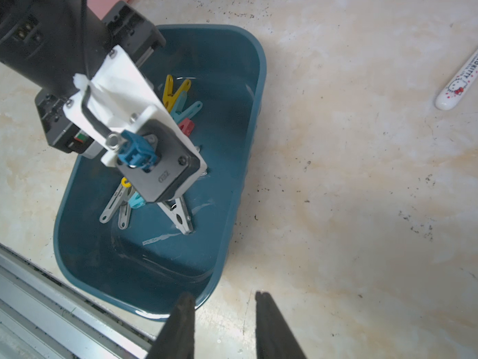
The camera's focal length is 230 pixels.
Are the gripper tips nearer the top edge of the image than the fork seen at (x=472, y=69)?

no

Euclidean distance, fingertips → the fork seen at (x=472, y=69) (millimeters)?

267 mm

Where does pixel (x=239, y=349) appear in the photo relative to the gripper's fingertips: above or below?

below

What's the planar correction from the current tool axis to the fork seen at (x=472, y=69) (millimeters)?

211 mm to the right, 65 mm up

